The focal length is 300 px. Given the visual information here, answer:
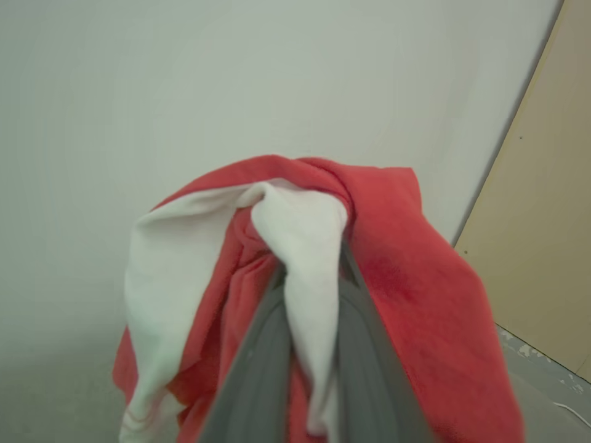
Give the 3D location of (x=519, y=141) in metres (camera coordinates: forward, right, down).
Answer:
(0.916, 0.723, -0.259)

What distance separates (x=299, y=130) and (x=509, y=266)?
87.7 cm

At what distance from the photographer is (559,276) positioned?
0.86 m

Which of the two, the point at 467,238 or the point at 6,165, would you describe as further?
the point at 467,238

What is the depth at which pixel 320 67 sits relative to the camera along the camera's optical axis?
54.8 centimetres

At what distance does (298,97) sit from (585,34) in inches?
35.18

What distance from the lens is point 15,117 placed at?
323 millimetres

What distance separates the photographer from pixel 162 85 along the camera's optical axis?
0.40 m

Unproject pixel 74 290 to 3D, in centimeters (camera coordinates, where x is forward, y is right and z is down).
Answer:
(42.1, -31.1, 9.8)

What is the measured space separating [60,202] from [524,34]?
1.15 metres

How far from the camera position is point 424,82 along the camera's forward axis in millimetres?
706

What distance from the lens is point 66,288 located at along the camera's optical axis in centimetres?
41.3

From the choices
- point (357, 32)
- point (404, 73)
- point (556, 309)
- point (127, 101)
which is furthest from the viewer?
point (556, 309)

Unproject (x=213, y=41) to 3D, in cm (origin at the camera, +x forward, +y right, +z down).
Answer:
(42.2, -11.2, -24.9)

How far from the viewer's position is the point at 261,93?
1.630 feet

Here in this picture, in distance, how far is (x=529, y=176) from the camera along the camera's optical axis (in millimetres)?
904

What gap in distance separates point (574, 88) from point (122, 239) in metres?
1.20

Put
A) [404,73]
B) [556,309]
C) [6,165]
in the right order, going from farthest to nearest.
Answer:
1. [556,309]
2. [404,73]
3. [6,165]

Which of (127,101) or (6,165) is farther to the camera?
(127,101)

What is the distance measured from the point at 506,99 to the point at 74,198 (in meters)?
1.18

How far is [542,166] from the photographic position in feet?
2.87

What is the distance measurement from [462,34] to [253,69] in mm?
585

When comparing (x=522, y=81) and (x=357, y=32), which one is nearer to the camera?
(x=357, y=32)
